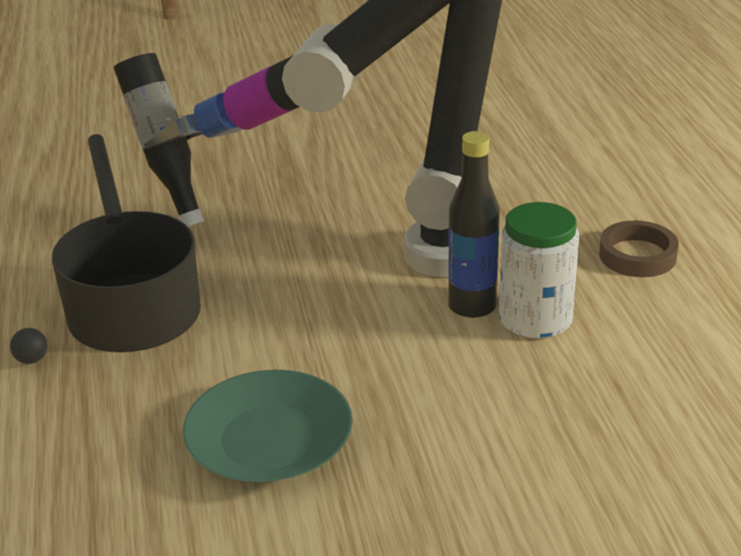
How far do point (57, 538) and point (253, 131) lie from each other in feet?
2.839

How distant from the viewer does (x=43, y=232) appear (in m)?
1.701

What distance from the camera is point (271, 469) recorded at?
129.1cm

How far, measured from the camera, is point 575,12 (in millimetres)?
2280

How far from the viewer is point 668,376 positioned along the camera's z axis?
4.610 feet

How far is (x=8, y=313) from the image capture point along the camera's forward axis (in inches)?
60.76

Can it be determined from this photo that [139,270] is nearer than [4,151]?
Yes

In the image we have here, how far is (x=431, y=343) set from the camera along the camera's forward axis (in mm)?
1468

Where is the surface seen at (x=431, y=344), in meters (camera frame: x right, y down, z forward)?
(0.072, 0.078, 1.467)

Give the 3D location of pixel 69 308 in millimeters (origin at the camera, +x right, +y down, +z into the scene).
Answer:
(-357, 36, 1467)

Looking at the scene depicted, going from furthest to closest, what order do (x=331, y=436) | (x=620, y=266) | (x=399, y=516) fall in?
(x=620, y=266)
(x=331, y=436)
(x=399, y=516)

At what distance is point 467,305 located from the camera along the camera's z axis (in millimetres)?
1499

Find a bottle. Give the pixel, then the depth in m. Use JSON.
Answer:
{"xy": [150, 121], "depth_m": 1.621}

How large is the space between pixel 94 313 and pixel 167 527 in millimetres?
318

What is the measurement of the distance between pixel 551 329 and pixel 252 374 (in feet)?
1.164

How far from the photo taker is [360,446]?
1.323 meters

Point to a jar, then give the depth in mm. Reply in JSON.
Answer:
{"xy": [538, 269], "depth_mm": 1407}

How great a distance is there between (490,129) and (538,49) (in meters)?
0.310

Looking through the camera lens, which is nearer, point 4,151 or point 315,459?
point 315,459
